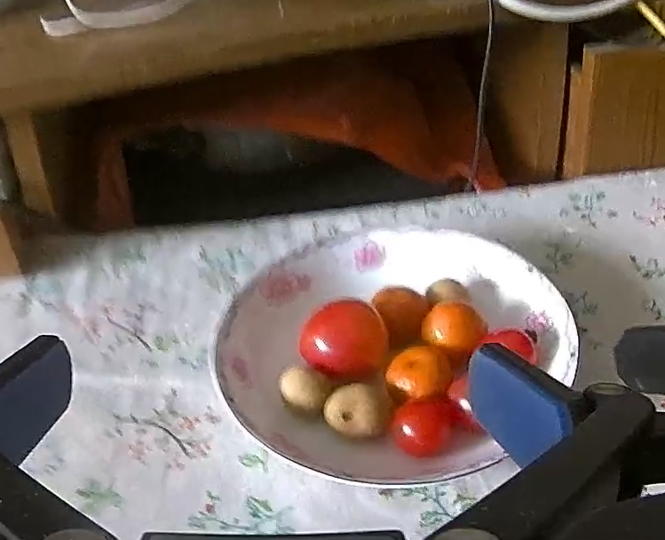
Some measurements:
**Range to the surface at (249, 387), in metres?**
0.321m

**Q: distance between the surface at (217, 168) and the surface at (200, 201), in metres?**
0.033m

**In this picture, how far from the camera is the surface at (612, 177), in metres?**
0.467m

